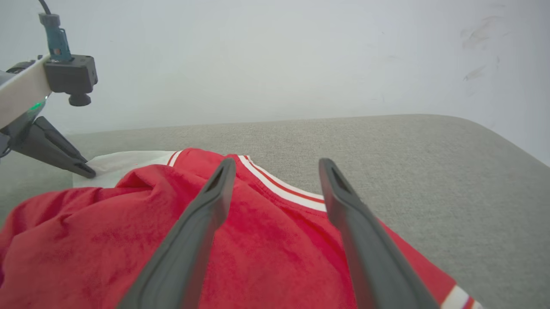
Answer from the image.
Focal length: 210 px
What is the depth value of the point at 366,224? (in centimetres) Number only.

7.0

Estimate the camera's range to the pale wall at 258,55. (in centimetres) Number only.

47.8

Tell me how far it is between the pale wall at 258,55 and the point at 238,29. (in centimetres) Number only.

6.7

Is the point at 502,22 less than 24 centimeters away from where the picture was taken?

nope

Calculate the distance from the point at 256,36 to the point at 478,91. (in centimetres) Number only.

54.0

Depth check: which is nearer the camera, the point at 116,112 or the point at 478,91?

point at 478,91

